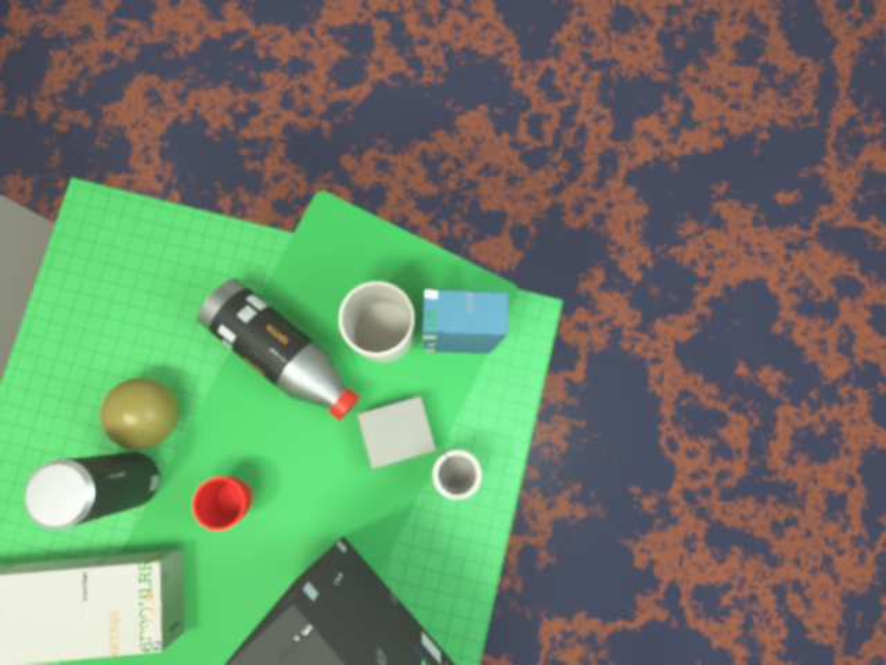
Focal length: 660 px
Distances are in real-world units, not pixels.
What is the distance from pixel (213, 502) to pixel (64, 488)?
roughly 143 millimeters
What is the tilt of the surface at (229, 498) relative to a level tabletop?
roughly 0 degrees
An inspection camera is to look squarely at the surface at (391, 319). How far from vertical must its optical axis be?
roughly 0 degrees
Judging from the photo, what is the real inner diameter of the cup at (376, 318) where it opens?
roughly 61 millimeters
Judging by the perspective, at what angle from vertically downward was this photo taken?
roughly 8 degrees
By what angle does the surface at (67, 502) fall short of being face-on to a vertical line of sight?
roughly 0 degrees
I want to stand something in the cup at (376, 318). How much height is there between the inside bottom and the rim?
roughly 83 millimeters
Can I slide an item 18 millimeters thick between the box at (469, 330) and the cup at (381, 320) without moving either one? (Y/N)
N
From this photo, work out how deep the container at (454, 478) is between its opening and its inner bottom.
roughly 54 millimeters
